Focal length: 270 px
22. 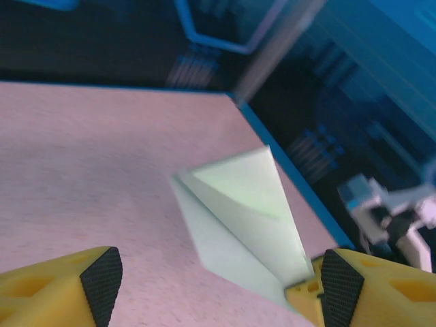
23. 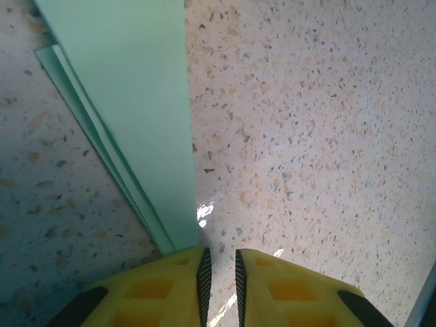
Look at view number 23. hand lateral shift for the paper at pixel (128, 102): Left by 2.6 centimetres.
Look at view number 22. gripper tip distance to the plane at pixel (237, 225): 13.1 centimetres.
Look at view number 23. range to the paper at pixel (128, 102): 7.4 centimetres.
